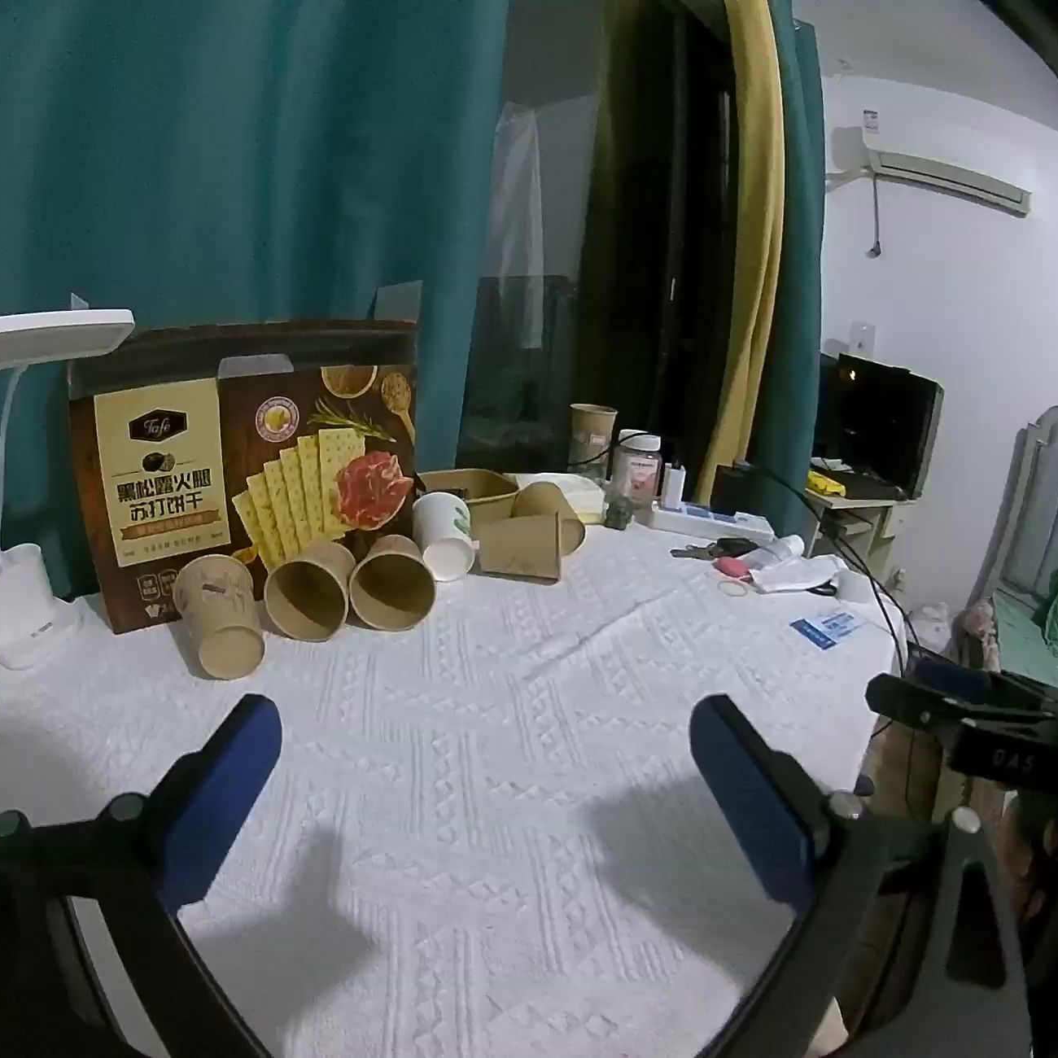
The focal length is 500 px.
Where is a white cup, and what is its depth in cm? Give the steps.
Location: (441, 519)
Opposite edges: (437, 491), (450, 581)
Size in pixels = √((450 - 437)² + (581 - 491)²) = 91 px
Real size ≈ 10.4 cm
Distance = focal length × real size / size in pixels = 500 × 10.4 / 91 = 57.1 cm
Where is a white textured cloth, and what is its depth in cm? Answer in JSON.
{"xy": [487, 850], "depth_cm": 24.6}
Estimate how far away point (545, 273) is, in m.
1.326
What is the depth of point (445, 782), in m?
0.289
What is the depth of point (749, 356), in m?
0.992
